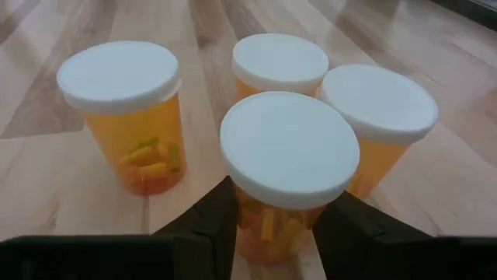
Roughly how long would you say the white-capped orange pill bottle at [119, 81] is? -> 7.4 cm end to end.
How much is the width of the white-capped orange pill bottle at [119, 81]? -> 4.3 cm wide.
gripper aperture needed for the white cap at [290, 146]? -> 4.1 cm wide.
